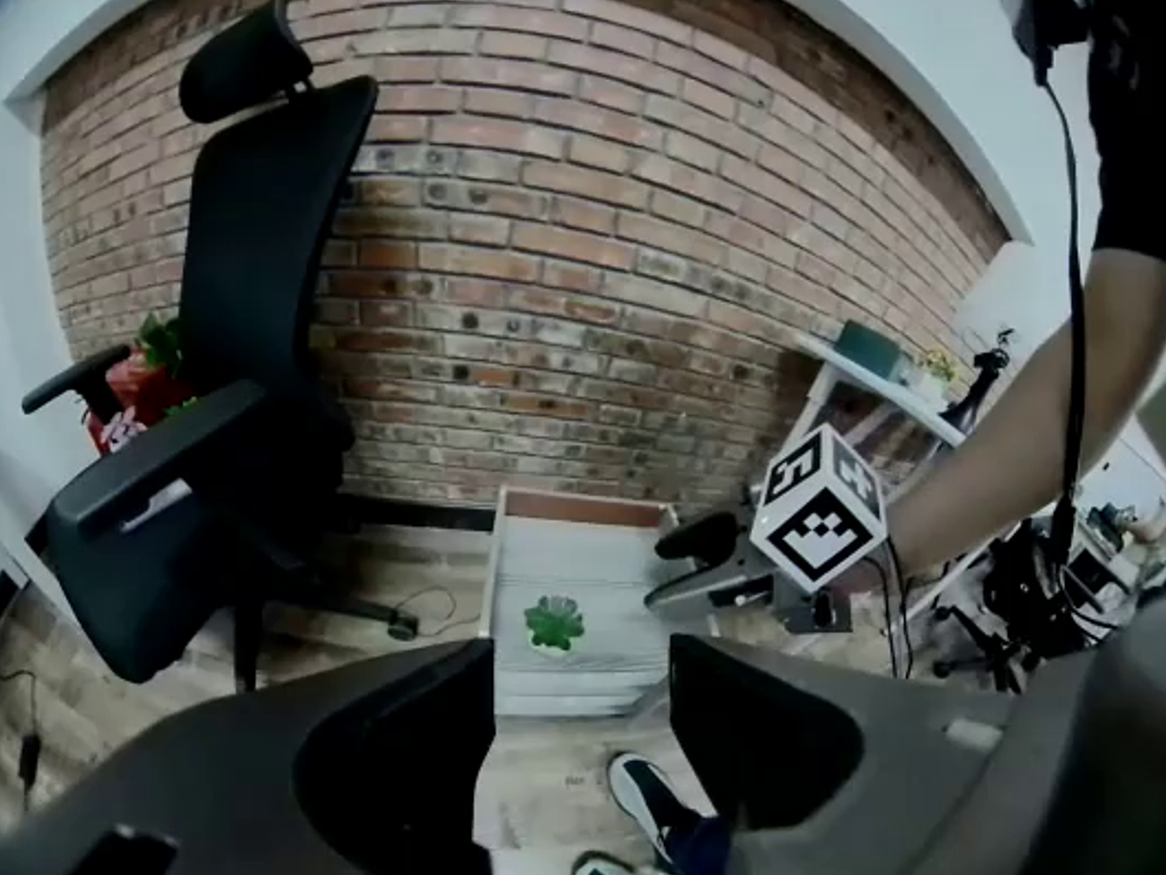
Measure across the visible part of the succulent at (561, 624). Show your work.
True span ≈ 7.1 cm
Opposite edges: (525, 624), (583, 624)
Span in the image = 583 - 525 = 58 px
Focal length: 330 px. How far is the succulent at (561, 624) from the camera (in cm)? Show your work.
Depth = focal length * true span / span in the image = 330 * 7.1 / 58 = 40.4 cm
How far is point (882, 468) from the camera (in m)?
1.113
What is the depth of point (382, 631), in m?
0.677
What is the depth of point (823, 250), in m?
0.603
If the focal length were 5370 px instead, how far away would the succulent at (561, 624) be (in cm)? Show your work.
Depth = focal length * true span / span in the image = 5370 * 7.1 / 58 = 657.4 cm
